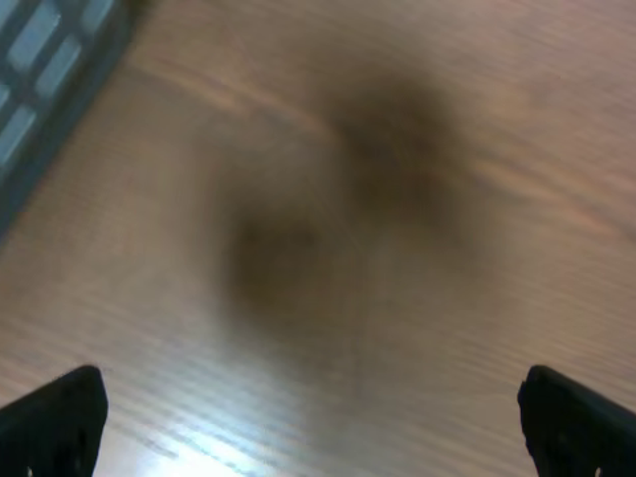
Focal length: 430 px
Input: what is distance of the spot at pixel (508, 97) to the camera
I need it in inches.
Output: Estimated at 10.1in.
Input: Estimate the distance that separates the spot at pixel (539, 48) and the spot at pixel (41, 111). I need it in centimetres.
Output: Close to 27.7cm.
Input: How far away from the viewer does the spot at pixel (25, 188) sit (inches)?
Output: Looks like 8.5in.
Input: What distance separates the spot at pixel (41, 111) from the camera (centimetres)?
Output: Maybe 19.0cm.
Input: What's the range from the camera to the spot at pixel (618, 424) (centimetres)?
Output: That's 6.8cm.
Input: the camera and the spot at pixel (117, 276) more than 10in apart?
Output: no
